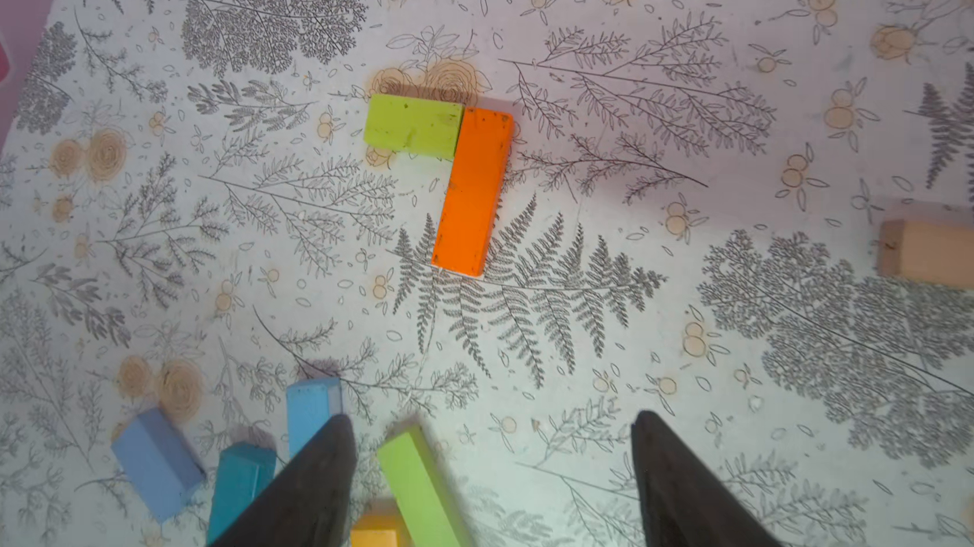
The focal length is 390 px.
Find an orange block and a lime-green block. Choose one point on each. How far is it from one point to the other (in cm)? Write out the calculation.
Orange block: pixel (483, 146), depth: about 22.6 cm
Lime-green block: pixel (445, 546), depth: about 20.9 cm
Difference in the image plane: about 20.4 cm
Depth difference = 22.6 - 20.9 = 1.7 cm
Straight-line distance = sqrt(difference in the image plane^2 + depth difference^2) = sqrt(20.4^2 + 1.7^2) = 20.5 cm
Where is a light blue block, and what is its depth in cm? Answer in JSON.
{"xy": [314, 399], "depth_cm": 23.2}
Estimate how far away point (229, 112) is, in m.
0.284
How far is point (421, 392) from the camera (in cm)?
23.4
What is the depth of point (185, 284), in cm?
27.7
